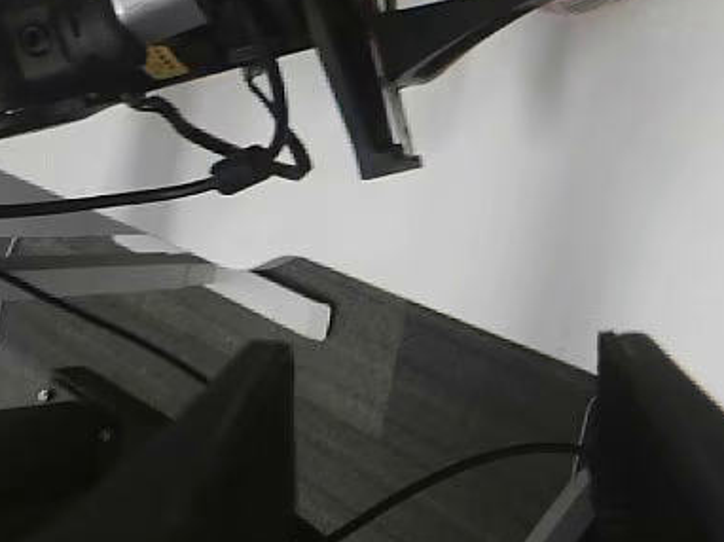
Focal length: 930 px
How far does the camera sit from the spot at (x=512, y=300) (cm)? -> 45.0
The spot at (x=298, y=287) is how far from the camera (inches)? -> 62.8
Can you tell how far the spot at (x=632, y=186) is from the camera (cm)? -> 40.3
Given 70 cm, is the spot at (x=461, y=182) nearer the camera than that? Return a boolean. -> True
